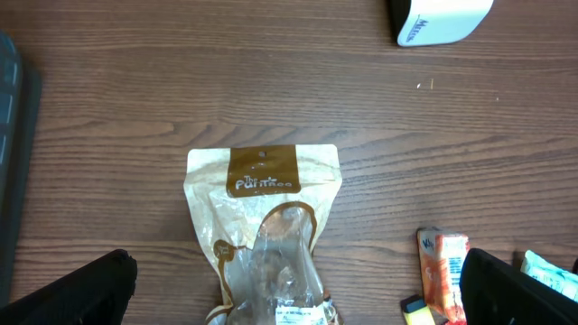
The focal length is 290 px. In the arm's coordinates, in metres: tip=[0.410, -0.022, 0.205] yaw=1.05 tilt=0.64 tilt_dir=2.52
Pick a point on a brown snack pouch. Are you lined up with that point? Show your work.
Brown snack pouch: at (262, 190)
Spot straight below the gripper: (273, 234)
Error right in the image ≈ -0.012 m
Error up in the image ≈ 0.041 m
Image right, in the arm's axes = (cos(yaw), sin(yaw)) = (cos(1.05), sin(1.05)) = (0.498, 0.867)
Image up, in the arm's axes = (-sin(yaw), cos(yaw)) = (-0.867, 0.498)
Move = error right × image right + error up × image up = -0.012 × (0.498, 0.867) + 0.041 × (-0.867, 0.498) = (-0.042, 0.010) m
Goal = tip + move = (0.410, -0.022) + (-0.042, 0.010) = (0.368, -0.012) m
Distance to move = √((-0.042)² + 0.010²) = 0.043 m
Lined up (within 0.02 m)? 0.043 ≥ 0.02, so no
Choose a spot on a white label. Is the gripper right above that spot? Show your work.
White label: at (293, 311)
Spot straight below the gripper: (273, 234)
Error right in the image ≈ 0.020 m
Error up in the image ≈ -0.068 m
Image right, in the arm's axes = (cos(yaw), sin(yaw)) = (cos(1.05), sin(1.05)) = (0.498, 0.867)
Image up, in the arm's axes = (-sin(yaw), cos(yaw)) = (-0.867, 0.498)
Move = error right × image right + error up × image up = 0.020 × (0.498, 0.867) + (-0.068) × (-0.867, 0.498) = (0.069, -0.017) m
Goal = tip + move = (0.410, -0.022) + (0.069, -0.017) = (0.479, -0.039) m
Distance to move = √(0.069² + (-0.017)²) = 0.071 m
Lined up (within 0.02 m)? 0.071 ≥ 0.02, so no
